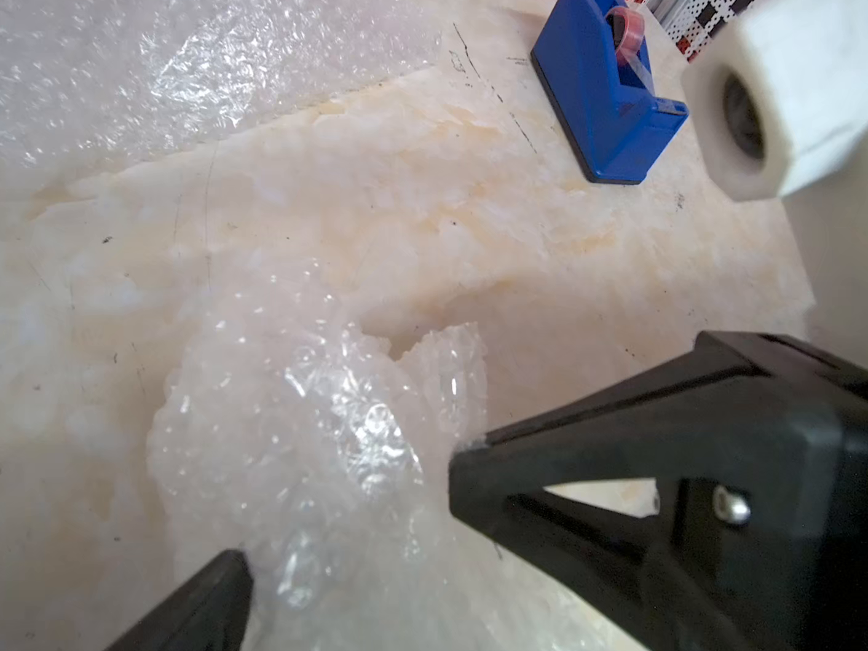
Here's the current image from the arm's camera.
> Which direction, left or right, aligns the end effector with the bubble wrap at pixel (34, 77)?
left
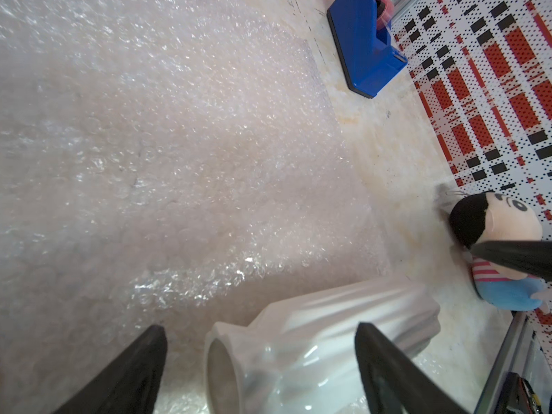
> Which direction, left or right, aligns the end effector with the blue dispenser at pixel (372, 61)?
right
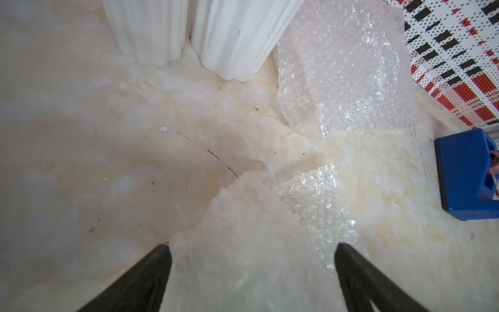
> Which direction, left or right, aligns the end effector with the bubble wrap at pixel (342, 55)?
right
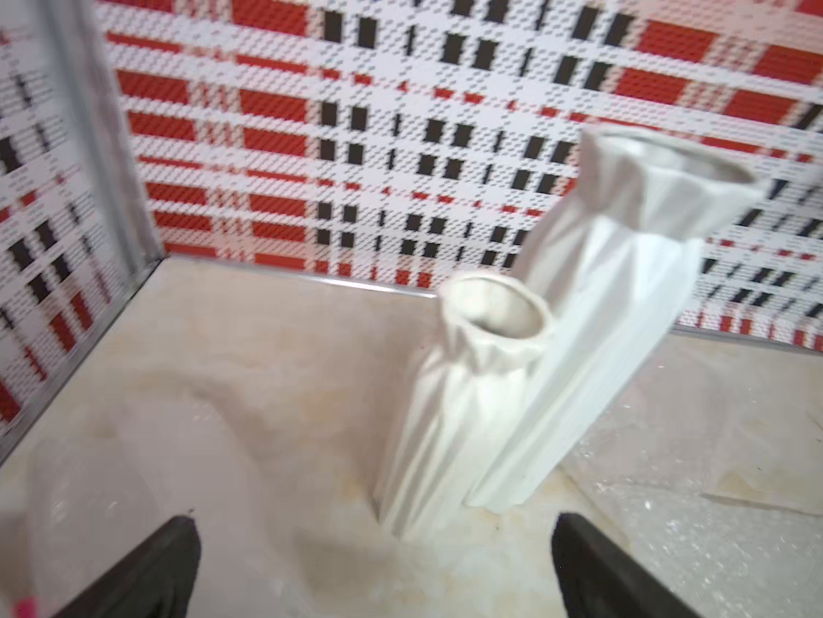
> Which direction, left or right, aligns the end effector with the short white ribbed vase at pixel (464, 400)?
right
